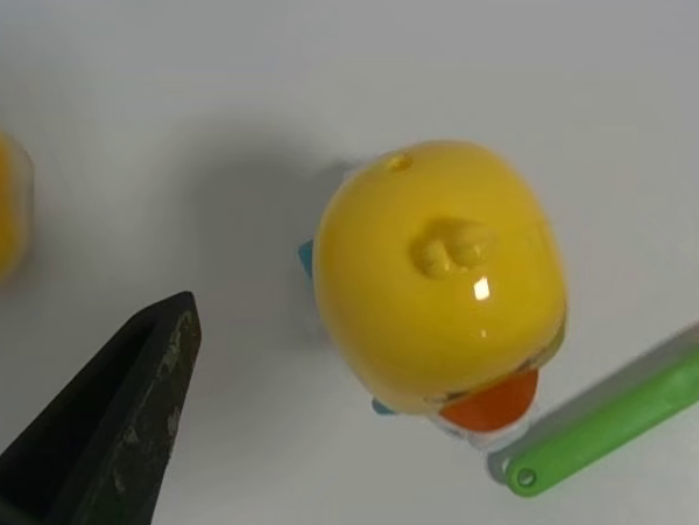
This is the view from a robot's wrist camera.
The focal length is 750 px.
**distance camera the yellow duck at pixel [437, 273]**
12.7 cm

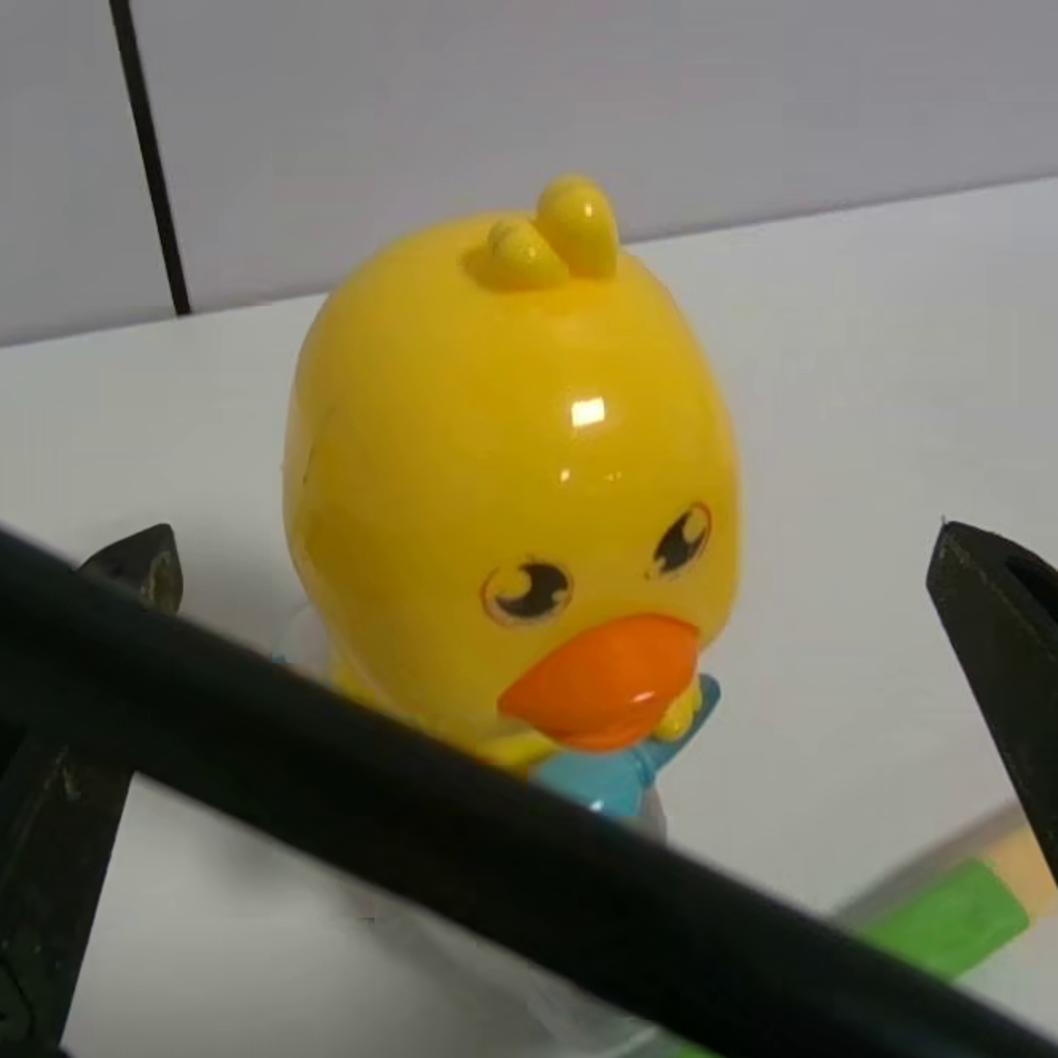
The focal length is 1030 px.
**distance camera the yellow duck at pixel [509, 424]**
9.4 cm

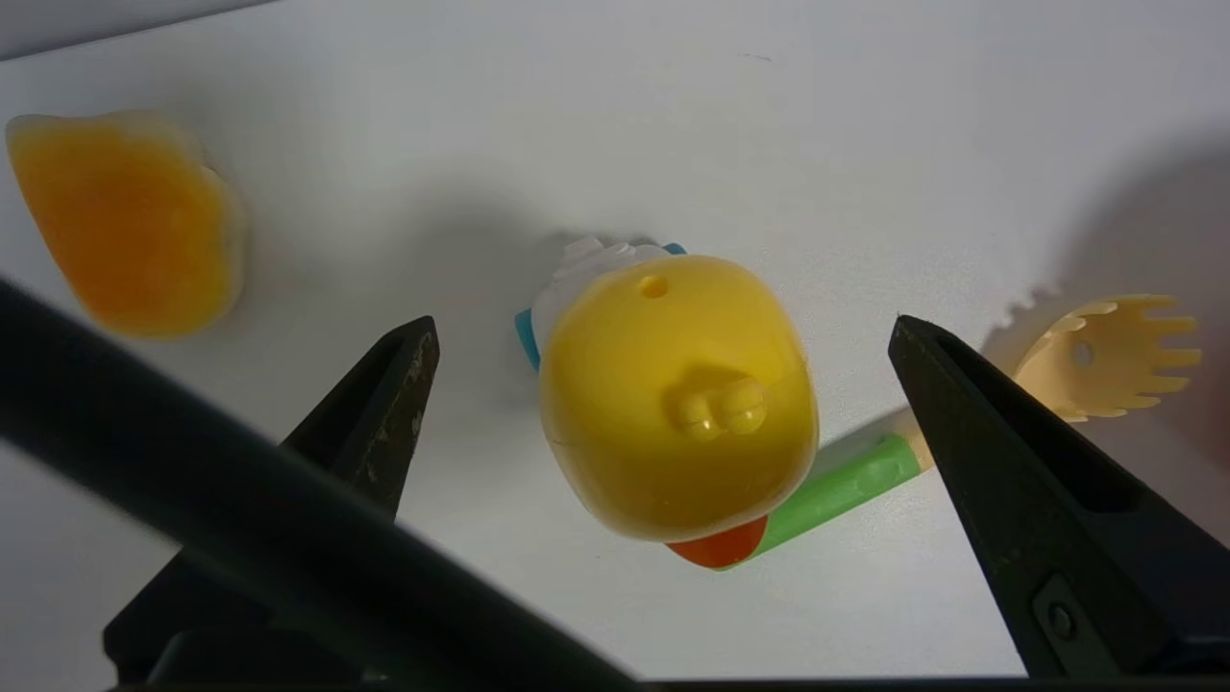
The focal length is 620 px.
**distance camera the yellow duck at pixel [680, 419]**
8.9 cm

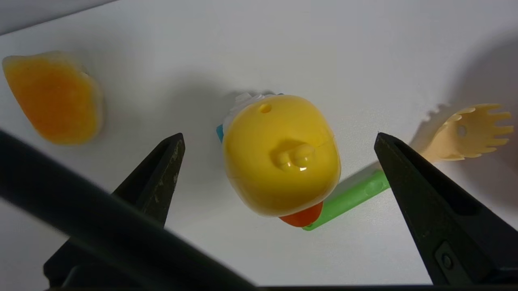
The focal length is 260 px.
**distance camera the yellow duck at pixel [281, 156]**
8.7 cm

